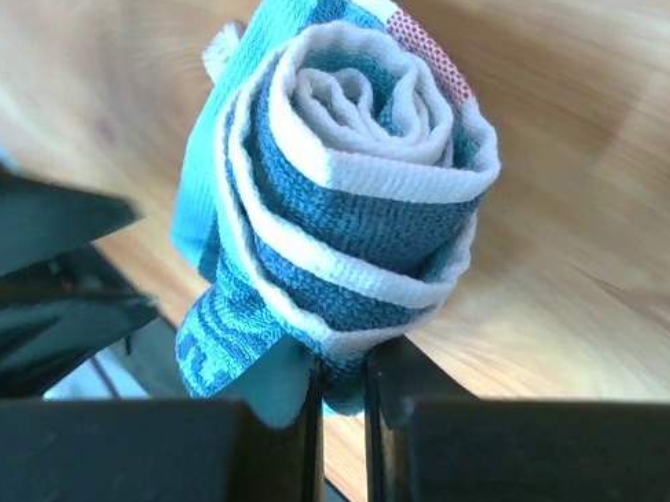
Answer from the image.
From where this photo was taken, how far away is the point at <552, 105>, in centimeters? 11.3
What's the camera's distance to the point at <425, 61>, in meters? 0.109
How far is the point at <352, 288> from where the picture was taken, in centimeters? 9.3
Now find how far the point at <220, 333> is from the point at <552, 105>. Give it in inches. 4.2
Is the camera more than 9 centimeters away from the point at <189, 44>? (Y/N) Y
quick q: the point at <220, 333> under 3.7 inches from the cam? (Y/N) N
